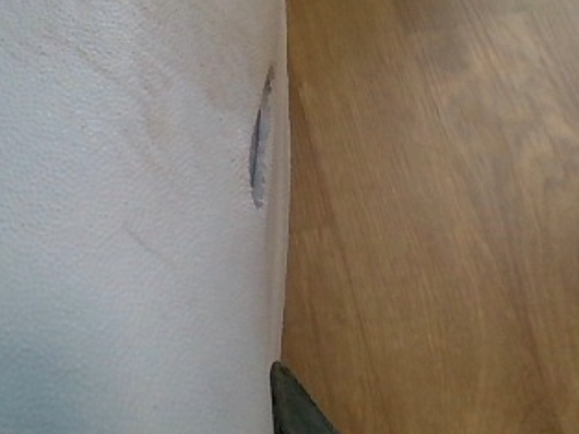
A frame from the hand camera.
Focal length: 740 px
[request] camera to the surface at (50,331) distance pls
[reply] around 6.4 centimetres
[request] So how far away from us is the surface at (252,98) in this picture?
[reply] around 8.7 centimetres
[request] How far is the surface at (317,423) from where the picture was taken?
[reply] around 8.0 centimetres
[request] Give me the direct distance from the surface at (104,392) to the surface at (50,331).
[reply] around 0.7 centimetres
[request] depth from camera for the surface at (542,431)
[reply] around 48.2 centimetres
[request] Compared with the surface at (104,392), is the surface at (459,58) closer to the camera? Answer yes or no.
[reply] no
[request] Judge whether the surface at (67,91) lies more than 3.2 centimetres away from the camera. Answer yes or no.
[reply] yes
